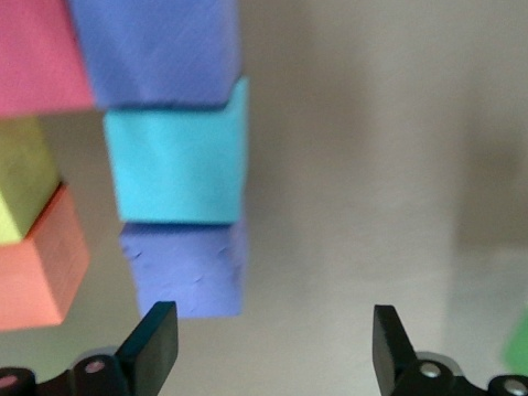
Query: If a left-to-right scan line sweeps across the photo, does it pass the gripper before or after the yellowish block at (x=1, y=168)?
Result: After
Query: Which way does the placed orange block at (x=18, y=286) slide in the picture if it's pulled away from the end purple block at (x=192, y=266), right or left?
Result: Left
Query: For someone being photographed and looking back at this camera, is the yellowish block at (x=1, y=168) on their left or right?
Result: Right
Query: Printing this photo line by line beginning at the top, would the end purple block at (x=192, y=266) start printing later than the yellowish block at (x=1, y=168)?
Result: Yes
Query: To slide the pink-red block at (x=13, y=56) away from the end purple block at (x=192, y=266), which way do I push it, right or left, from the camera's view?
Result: Left
